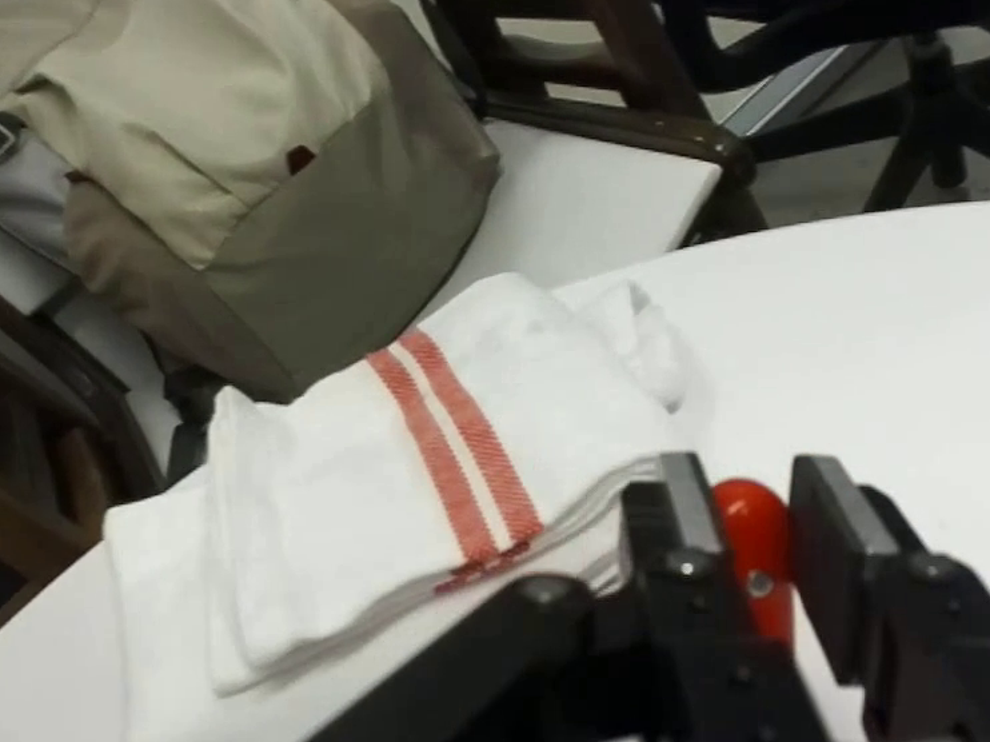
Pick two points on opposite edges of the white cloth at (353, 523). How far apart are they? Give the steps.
Actual size ≈ 20.4 cm
Edge pixels: (126, 652), (675, 342)
Apparent size = √((675 − 126)² + (652 − 342)²) = 630 px
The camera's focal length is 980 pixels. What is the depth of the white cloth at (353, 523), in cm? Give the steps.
Distance = focal length × actual size / apparent size = 980 × 20.4 / 630 = 31.7 cm
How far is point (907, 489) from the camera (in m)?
0.29
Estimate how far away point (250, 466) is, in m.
0.33
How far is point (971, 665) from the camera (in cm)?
10.1
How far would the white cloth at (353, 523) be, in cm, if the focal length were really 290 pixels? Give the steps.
Distance = focal length × actual size / apparent size = 290 × 20.4 / 630 = 9.4 cm
